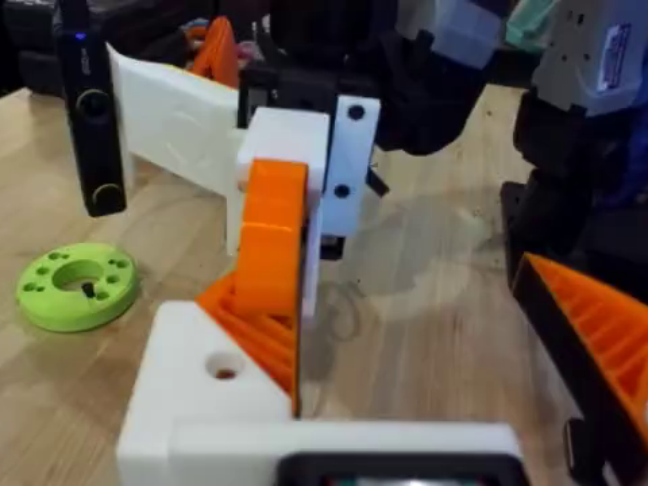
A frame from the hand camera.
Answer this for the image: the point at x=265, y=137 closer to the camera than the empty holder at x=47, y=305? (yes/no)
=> Yes.
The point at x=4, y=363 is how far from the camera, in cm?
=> Looks like 32.5cm.
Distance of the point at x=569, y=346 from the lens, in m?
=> 0.173m from the camera.
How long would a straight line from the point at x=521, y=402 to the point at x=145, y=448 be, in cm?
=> My estimate is 29.1cm.
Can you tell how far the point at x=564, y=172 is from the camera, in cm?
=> 41.7cm, roughly.
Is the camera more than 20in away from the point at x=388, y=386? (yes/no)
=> No.
